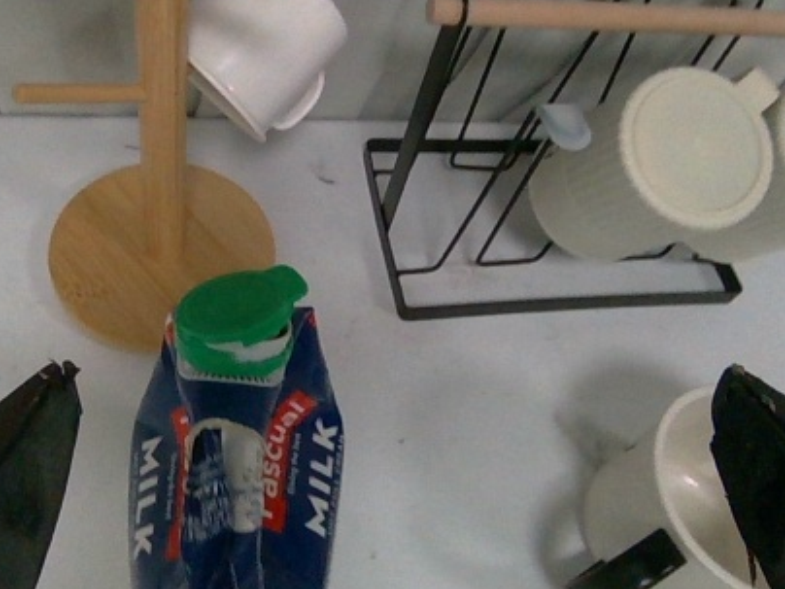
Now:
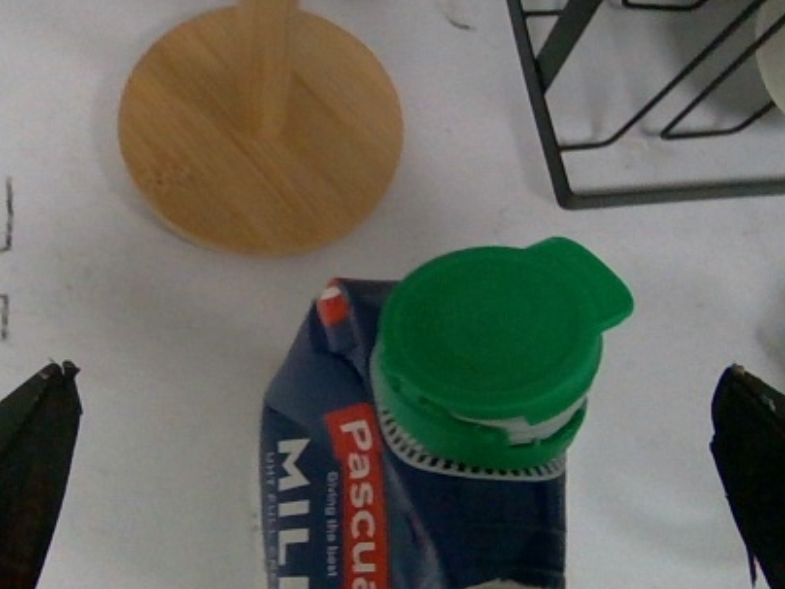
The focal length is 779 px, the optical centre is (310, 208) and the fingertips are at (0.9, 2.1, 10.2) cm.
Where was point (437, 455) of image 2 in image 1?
[200, 370]
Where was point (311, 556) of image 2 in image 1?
[156, 510]
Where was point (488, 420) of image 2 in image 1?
[223, 345]
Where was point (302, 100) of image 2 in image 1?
[195, 233]
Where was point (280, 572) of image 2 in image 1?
[136, 528]
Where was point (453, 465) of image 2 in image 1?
[208, 375]
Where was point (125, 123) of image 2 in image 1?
[54, 250]
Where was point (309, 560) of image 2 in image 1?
[155, 513]
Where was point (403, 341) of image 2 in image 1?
[186, 311]
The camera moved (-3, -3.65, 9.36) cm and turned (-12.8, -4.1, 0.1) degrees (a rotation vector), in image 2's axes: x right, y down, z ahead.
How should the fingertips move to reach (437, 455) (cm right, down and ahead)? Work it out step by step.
In image 1: (200, 370)
Lens distortion: small
With the camera's turn undone = (200, 370) rotated by (12.8, 4.1, -0.1) degrees = (258, 193)
Shift in y = 193 − 455 = -262 px
Pixels from centre = 193 − 208 = -15 px
Depth = (focal length × move down − pixels from centre × move ahead) ÷ shift = (779 × (-3.65) − (-15) × 9.36) ÷ (-262) = (-2843.35 − (-140.4)) ÷ (-262) = -2702.95 ÷ (-262) = 10.3 cm
Right of the camera = (x − centre x) × depth ÷ focal length = (437 − 310) × 10.3 ÷ 779 = 1.7 cm
Down from the camera = (y − centre y) × depth ÷ focal length = (455 − 208) × 10.3 ÷ 779 = 3.3 cm
From the fingertips = (right, down, depth) − fingertips = (1.7, 3.3, 10.3) − (0.9, 2.1, 10.2) = (0.8, 1.2, 0.1) cm
Between the fingers? maybe
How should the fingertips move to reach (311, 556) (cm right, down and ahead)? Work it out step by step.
In image 1: (156, 510)
Lens distortion: small
With the camera's turn undone = (156, 510) rotated by (12.8, 4.1, -0.1) degrees = (221, 321)
Shift in y = 321 − 556 = -235 px
Pixels from centre = 321 − 208 = 113 px
Depth = (focal length × move down − pixels from centre × move ahead) ÷ shift = (779 × (-3.65) − 113 × 9.36) ÷ (-235) = (-2843.35 − 1057.68) ÷ (-235) = -3901.03 ÷ (-235) = 16.6 cm
Right of the camera = (x − centre x) × depth ÷ focal length = (311 − 310) × 16.6 ÷ 779 = 0.0 cm
Down from the camera = (y − centre y) × depth ÷ focal length = (556 − 208) × 16.6 ÷ 779 = 7.4 cm
From the fingertips = (right, down, depth) − fingertips = (0.0, 7.4, 16.6) − (0.9, 2.1, 10.2) = (-0.9, 5.3, 6.4) cm
Between the fingers? no
